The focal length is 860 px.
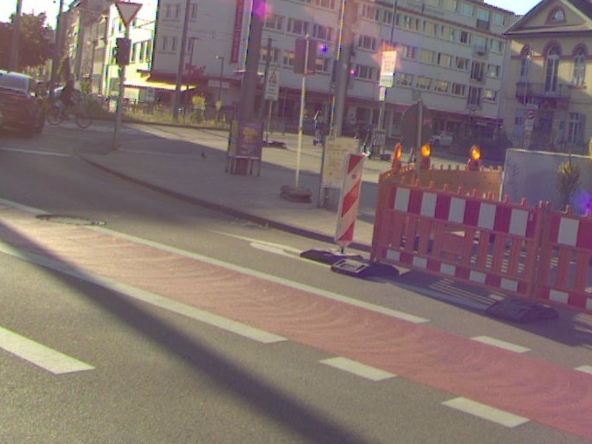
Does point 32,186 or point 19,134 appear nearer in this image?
point 32,186

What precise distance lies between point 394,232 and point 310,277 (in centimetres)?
237

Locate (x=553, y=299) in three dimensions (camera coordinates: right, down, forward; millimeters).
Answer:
(2548, 757, 8318)

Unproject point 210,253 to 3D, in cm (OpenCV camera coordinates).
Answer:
(-93, 33, 1021)

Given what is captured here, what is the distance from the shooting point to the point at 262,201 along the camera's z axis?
15921 mm

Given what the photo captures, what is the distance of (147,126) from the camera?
1657 inches

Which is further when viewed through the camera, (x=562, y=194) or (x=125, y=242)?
(x=562, y=194)

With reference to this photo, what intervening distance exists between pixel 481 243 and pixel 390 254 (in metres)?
3.36

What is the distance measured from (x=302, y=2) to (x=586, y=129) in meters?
33.1

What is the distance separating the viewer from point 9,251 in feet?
28.8

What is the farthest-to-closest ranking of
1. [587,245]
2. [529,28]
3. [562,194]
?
[529,28], [562,194], [587,245]

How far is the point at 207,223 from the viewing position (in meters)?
13.1

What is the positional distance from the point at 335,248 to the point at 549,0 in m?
49.6

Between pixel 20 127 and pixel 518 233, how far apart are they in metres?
20.0

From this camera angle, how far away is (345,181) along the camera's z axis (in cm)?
1008

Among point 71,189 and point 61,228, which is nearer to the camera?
point 61,228

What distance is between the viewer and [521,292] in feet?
28.2

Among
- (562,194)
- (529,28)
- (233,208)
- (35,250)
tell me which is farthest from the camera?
(529,28)

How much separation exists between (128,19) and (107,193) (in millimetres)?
11635

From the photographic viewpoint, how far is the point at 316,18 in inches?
3089

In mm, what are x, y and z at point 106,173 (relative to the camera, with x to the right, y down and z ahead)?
(-3903, -1028, 19183)

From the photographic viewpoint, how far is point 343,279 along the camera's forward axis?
950 cm

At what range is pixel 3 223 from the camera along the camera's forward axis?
34.9 ft
